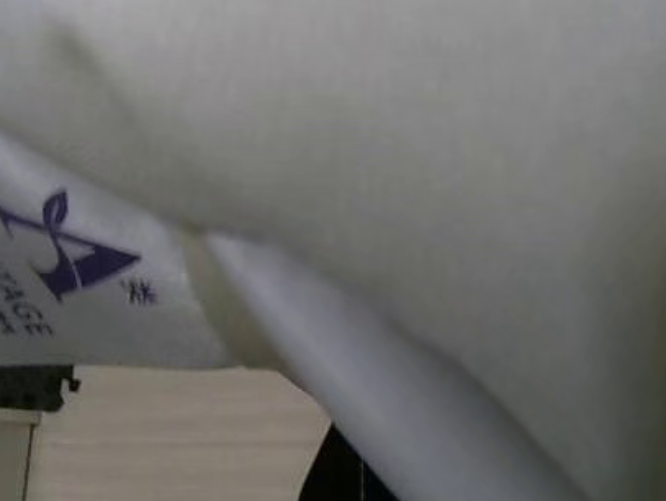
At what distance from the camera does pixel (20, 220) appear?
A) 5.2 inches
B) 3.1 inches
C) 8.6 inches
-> B) 3.1 inches
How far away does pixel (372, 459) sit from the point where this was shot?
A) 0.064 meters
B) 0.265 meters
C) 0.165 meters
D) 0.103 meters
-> A) 0.064 meters
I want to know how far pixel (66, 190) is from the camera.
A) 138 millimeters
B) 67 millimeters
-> B) 67 millimeters
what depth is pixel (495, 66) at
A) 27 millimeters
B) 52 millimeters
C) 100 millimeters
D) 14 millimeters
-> B) 52 millimeters
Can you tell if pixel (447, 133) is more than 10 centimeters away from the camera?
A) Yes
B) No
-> B) No
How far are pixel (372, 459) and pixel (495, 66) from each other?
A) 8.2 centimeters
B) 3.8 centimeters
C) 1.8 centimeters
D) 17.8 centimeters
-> B) 3.8 centimeters
